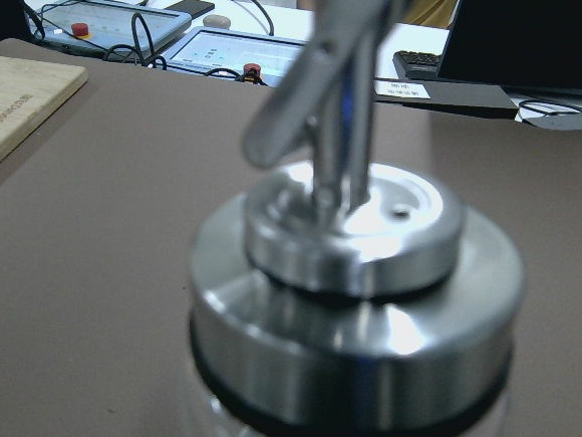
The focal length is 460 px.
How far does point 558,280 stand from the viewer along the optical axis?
0.369m

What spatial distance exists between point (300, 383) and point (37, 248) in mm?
267

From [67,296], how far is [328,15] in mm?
260

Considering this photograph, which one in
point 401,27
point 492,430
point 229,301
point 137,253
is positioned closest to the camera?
point 229,301

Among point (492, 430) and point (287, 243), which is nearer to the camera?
point (287, 243)

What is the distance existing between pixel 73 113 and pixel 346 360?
0.452 m

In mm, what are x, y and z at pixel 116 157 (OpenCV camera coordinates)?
(-166, -58, 441)

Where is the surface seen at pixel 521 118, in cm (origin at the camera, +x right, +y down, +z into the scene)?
(37.7, -16.4, 76.8)

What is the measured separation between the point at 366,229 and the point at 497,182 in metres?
0.351

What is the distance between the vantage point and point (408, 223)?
0.577 ft

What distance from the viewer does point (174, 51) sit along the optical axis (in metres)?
0.832

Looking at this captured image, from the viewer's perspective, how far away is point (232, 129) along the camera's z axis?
50.0 centimetres

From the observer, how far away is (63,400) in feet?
0.841

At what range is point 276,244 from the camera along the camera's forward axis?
16.8 cm

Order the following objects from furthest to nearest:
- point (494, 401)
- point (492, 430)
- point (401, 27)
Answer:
1. point (401, 27)
2. point (492, 430)
3. point (494, 401)

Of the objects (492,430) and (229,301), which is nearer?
(229,301)

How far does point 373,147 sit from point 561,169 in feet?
0.662

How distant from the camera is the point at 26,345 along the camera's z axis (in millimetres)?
280

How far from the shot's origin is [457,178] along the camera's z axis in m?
0.469

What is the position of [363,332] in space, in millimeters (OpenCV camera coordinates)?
(25, 39, 160)

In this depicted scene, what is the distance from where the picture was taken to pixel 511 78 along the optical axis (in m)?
0.589

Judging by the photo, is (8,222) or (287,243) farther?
(8,222)

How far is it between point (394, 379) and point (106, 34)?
2.901 feet
